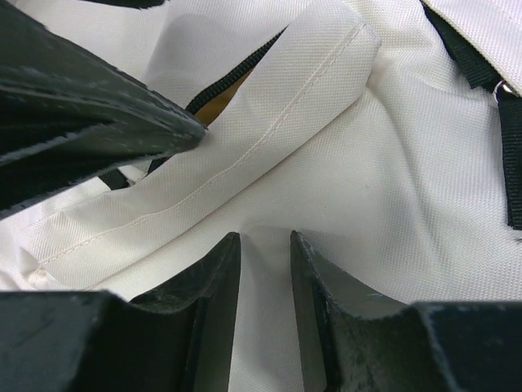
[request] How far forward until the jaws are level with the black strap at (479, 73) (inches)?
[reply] roughly 1.2 inches
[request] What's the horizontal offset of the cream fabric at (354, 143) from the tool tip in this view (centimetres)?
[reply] right by 3.8 centimetres
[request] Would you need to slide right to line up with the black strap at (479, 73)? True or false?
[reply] true
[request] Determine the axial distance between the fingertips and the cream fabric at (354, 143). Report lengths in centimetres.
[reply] roughly 2.4 centimetres
